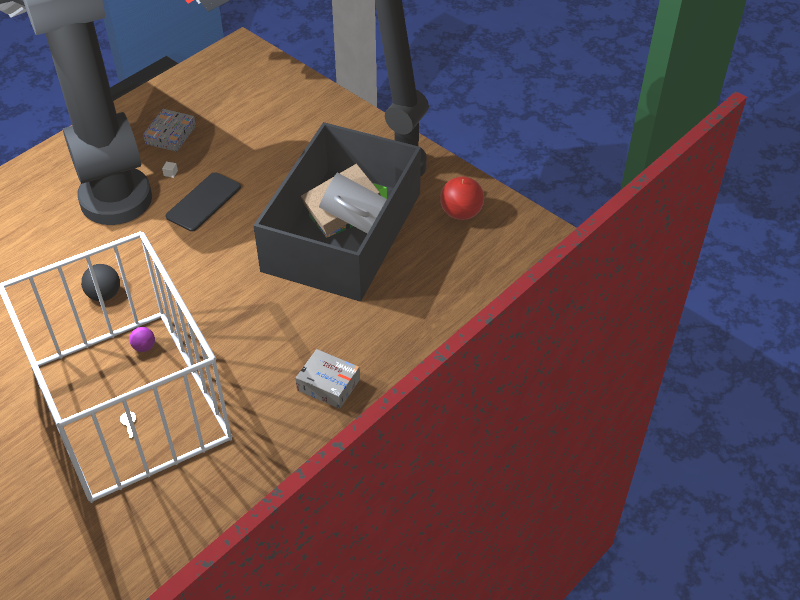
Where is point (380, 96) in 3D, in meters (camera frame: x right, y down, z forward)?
(-0.068, -0.715, 3.820)

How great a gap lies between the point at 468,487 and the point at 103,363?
673 millimetres

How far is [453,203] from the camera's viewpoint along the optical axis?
202.8cm

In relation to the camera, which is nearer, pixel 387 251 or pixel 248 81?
pixel 387 251

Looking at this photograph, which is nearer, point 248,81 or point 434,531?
point 434,531

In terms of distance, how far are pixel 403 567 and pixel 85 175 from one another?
92.9 centimetres

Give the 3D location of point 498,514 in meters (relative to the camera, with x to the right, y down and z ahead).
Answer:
(0.164, 0.356, 1.807)

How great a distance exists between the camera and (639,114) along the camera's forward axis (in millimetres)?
3114

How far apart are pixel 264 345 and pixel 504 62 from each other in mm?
2355

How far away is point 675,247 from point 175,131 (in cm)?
103.8

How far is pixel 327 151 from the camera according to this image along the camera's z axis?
2128mm

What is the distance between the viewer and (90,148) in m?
1.96

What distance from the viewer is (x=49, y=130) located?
3702 mm

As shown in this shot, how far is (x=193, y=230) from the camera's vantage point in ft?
6.75

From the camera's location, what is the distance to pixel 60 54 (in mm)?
1810

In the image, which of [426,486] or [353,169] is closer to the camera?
[426,486]

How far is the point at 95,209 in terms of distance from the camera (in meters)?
2.05
